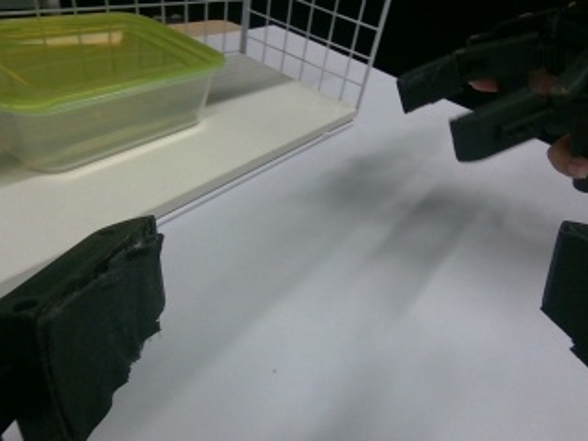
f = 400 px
<question>what depth is the point at <550, 390> at
(Unit: centimeters) Number only.</question>
<answer>19.9</answer>
<question>The point at <85, 39> to the point at <219, 114>, how far, in centimeters? Number only.</question>
<answer>11.0</answer>
<question>From the camera, how far is the point at <85, 39>, in centimeters? Number only.</question>
<answer>30.5</answer>
<question>What is the depth value of the point at <90, 344>, in centimeters? Number only.</question>
<answer>6.7</answer>
<question>What's the depth of the point at <357, 329> in this frame, in centimeters? Number only.</question>
<answer>20.8</answer>
